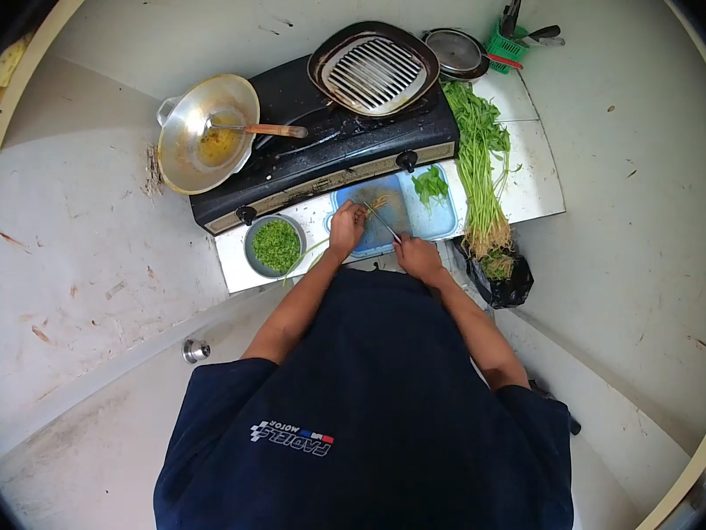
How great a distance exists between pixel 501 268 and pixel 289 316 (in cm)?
101.0

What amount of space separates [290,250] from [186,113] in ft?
1.578

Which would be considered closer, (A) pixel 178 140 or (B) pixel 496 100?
(A) pixel 178 140

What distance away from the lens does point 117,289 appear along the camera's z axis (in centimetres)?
37.9

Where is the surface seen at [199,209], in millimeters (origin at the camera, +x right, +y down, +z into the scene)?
(-415, -152, 641)

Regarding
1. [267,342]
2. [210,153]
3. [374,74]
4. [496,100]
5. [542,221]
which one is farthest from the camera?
[542,221]

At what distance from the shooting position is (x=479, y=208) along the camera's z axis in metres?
0.648

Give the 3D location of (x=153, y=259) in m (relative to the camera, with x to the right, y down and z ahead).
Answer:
(-0.453, -0.018, 0.497)

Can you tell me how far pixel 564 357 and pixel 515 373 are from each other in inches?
24.05

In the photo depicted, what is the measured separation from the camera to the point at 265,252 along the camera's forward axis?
71.7 cm

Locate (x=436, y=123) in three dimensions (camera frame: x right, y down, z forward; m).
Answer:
(0.194, -0.333, 0.555)

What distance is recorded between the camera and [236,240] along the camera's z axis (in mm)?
764

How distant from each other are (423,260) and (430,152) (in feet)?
0.917

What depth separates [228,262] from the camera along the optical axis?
2.552 feet

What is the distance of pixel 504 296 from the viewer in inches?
41.85

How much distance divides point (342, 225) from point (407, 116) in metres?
0.302

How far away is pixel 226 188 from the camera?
62.2 cm

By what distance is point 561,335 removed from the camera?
0.745m

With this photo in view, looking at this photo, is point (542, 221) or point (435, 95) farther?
point (542, 221)

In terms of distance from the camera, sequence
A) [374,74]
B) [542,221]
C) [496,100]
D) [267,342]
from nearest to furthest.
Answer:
[267,342]
[374,74]
[496,100]
[542,221]

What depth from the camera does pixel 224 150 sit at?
0.580 m

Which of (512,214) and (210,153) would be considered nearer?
(210,153)

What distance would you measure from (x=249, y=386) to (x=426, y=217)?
0.586 m
